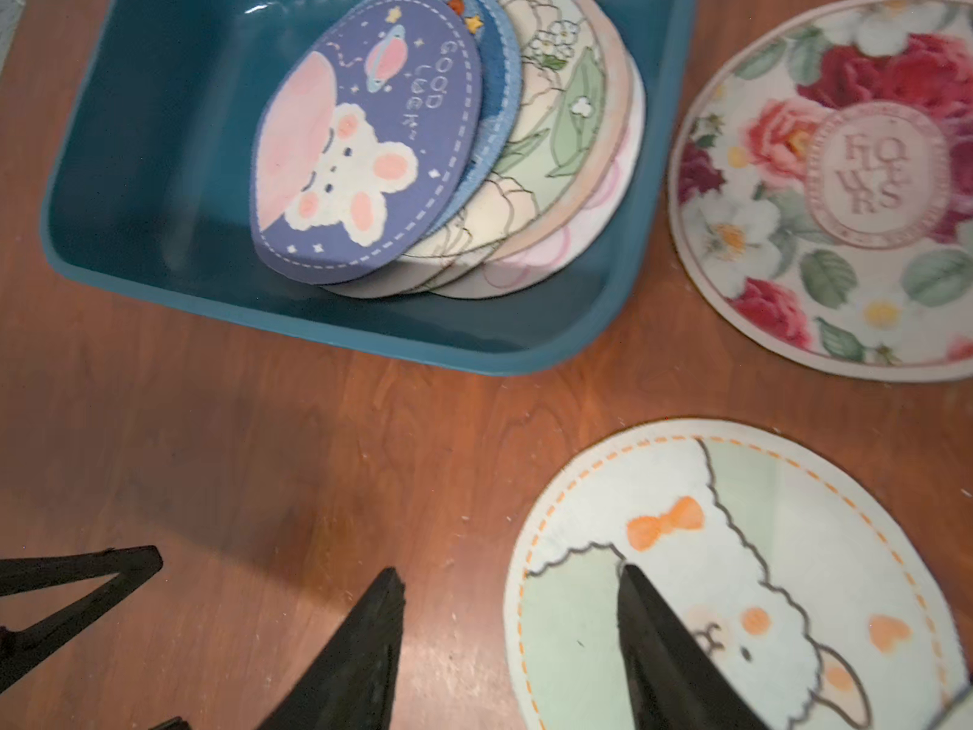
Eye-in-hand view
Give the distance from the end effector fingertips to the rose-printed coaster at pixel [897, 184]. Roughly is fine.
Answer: around 9 inches
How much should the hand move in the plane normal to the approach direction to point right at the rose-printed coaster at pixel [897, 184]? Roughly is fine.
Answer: 7 inches right and 3 inches up
